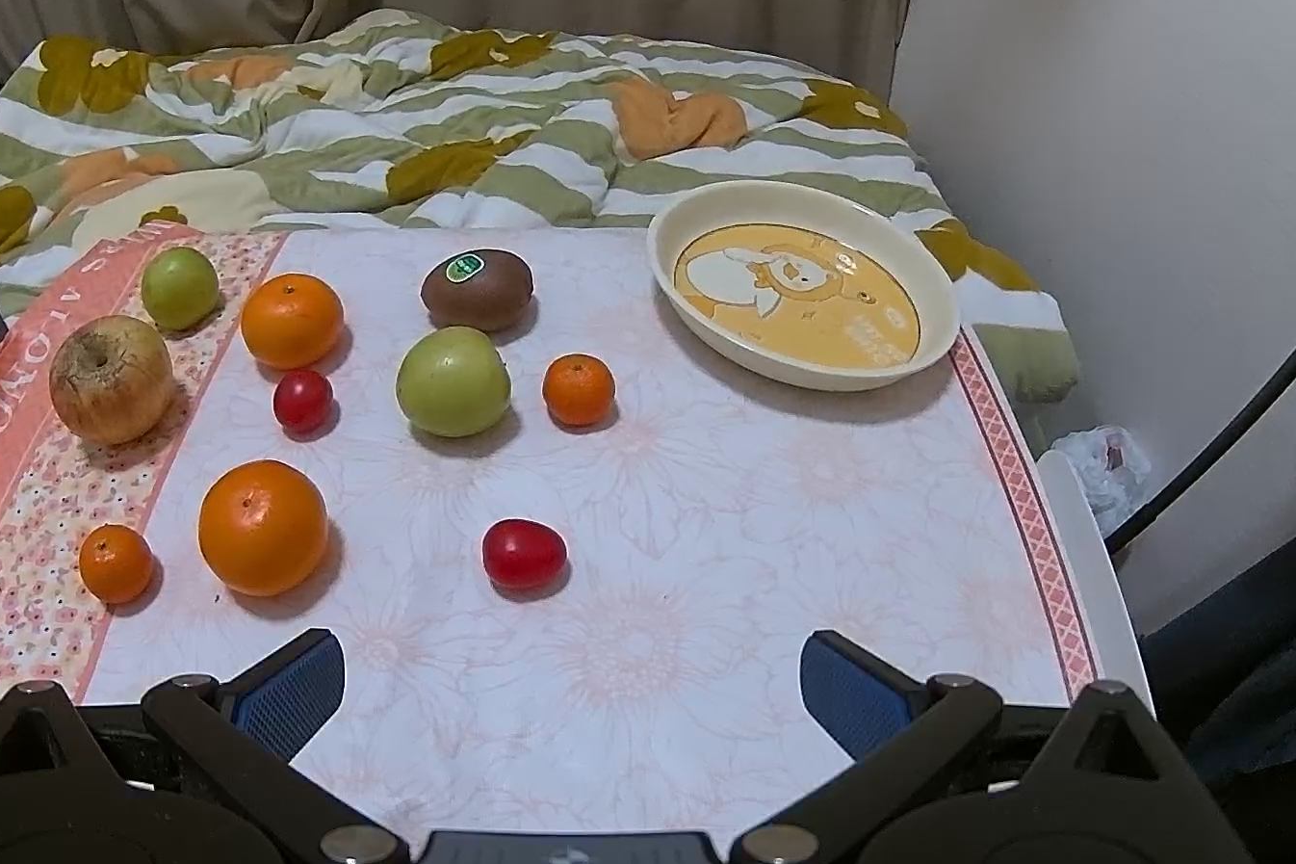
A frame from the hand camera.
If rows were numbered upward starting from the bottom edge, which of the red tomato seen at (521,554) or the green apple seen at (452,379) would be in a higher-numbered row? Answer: the green apple
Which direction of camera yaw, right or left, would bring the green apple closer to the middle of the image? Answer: left
